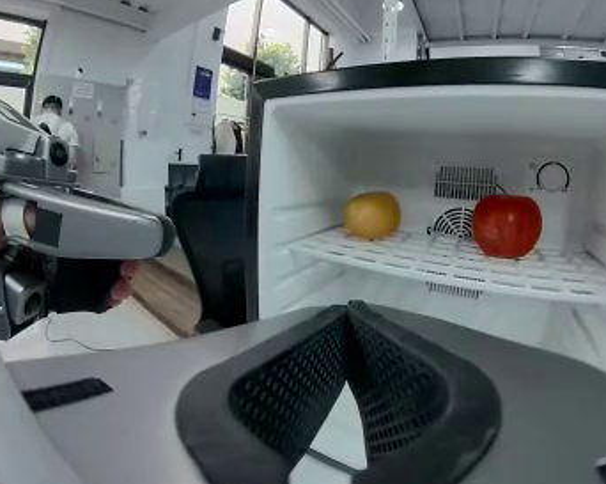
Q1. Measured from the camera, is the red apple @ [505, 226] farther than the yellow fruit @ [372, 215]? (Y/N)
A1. N.

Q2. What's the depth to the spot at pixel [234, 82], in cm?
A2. Approx. 368.6 cm.

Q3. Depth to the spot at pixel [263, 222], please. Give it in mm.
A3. Approx. 282 mm.

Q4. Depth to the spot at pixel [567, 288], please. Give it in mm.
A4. Approx. 170 mm.

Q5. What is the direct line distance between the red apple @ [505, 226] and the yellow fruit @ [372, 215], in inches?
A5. Approx. 5.8 in.

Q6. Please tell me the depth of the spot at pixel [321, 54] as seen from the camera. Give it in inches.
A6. Approx. 199.9 in.

